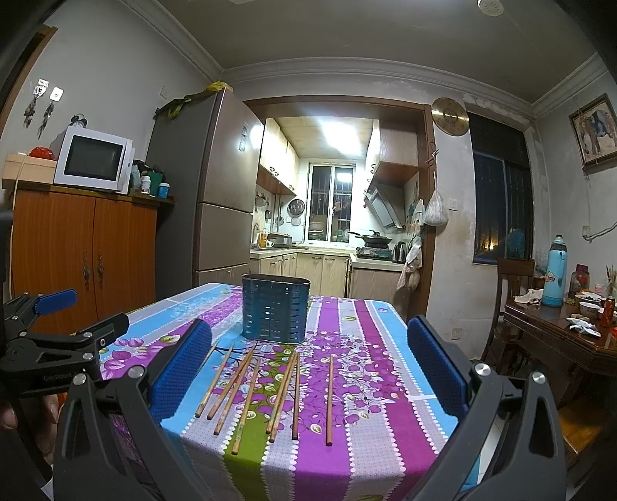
Prompt: Between pixel (177,119) and pixel (261,423), what's closest to the camera?
Response: pixel (261,423)

Prompt: Depth check: which is nearer the camera, pixel (294,335) or pixel (382,165)?
Response: pixel (294,335)

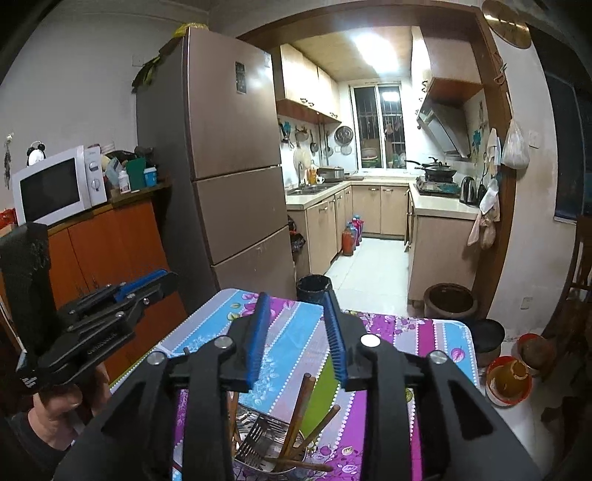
Prompt: Between pixel (305,365) and pixel (129,140), what's closest to the camera?
Response: pixel (305,365)

Prompt: Depth check: which is nearer the camera, pixel (374,221) or pixel (476,179)?
Response: pixel (476,179)

